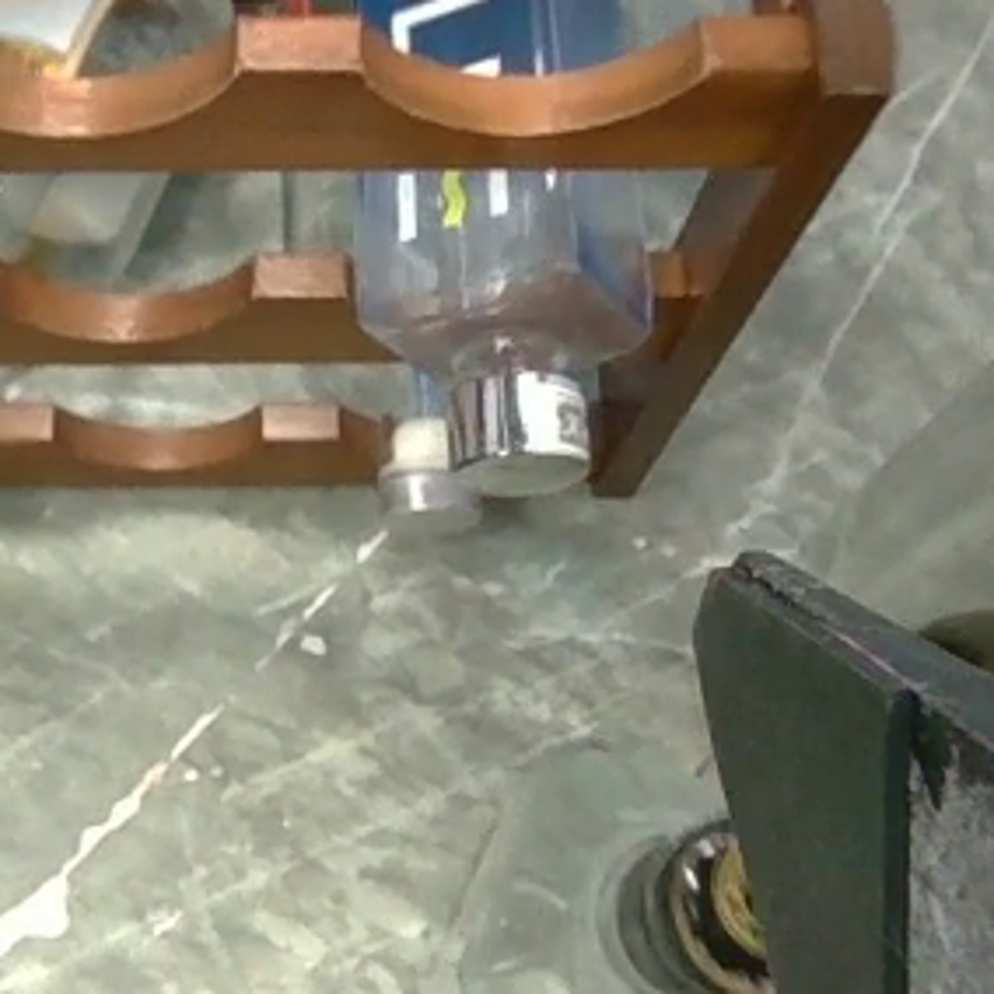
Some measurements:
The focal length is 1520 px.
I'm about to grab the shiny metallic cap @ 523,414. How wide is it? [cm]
Approximately 3.3 centimetres
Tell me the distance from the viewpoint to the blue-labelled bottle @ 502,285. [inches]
Approximately 14.3 inches
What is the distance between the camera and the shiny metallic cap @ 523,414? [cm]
Approximately 36.3 centimetres
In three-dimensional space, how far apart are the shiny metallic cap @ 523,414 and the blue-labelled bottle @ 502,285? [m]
Approximately 0.031 metres
